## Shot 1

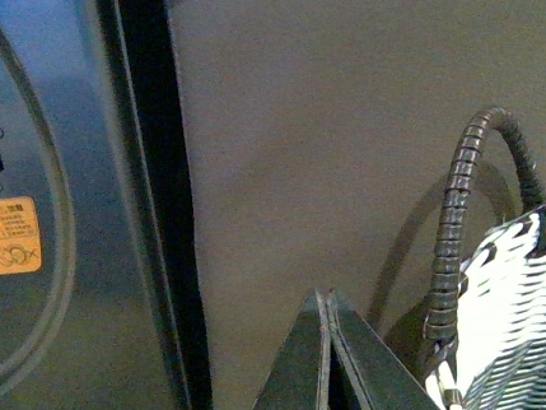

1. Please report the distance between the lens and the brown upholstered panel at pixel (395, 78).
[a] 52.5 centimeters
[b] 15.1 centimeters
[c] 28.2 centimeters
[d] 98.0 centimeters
c
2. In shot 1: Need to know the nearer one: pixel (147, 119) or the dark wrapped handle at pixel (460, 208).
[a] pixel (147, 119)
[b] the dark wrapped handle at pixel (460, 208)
b
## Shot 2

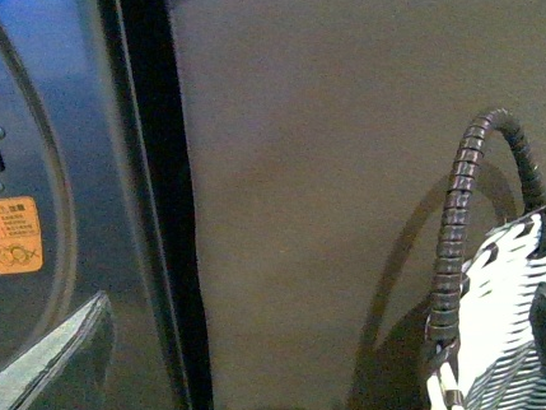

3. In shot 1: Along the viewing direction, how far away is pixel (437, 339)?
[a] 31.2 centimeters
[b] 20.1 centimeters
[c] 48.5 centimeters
b
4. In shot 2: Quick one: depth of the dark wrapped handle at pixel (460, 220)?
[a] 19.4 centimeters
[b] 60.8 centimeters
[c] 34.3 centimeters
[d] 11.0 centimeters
a
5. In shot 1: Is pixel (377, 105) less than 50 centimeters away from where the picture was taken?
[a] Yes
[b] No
a
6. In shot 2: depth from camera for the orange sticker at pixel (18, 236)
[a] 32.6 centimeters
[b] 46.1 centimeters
a
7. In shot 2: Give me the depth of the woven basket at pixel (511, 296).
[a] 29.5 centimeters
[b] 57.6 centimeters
a
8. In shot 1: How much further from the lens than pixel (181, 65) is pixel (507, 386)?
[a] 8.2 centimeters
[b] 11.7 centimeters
a
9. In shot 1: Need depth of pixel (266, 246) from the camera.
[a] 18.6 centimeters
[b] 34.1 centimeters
b
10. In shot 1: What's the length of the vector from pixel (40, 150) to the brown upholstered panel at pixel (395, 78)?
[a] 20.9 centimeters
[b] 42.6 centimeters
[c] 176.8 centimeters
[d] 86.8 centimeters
a
